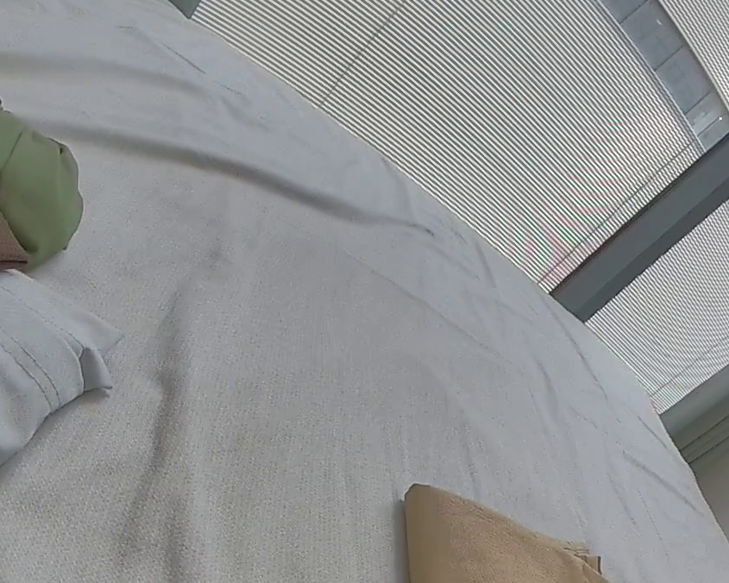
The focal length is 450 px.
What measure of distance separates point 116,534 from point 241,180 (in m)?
0.381

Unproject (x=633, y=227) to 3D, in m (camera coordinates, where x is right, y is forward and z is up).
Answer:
(0.832, 1.300, 0.250)

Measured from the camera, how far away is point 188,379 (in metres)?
0.253

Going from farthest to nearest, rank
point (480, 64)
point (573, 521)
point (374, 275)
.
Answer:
point (480, 64), point (374, 275), point (573, 521)

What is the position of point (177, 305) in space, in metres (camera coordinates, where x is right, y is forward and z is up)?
(-0.122, 0.296, -0.005)

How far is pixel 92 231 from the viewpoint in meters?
0.300

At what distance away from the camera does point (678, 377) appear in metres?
1.466

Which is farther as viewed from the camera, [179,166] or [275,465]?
[179,166]

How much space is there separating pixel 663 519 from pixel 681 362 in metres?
1.155

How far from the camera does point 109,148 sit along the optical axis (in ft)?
1.258

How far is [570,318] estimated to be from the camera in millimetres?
1221

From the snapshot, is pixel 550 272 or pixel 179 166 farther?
pixel 550 272

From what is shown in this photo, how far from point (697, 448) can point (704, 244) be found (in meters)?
0.897

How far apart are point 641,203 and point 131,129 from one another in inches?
53.42

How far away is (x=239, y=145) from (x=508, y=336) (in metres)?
0.455

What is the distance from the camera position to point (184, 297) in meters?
0.306

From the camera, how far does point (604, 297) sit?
132.7 cm

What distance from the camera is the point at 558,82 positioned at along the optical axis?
1.124 m

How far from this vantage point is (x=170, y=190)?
0.393 metres

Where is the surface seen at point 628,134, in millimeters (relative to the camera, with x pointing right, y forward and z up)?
(722, 1179, 498)

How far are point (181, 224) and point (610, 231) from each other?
1.318 m

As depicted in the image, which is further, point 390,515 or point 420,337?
point 420,337

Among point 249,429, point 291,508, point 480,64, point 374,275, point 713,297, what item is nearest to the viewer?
point 291,508
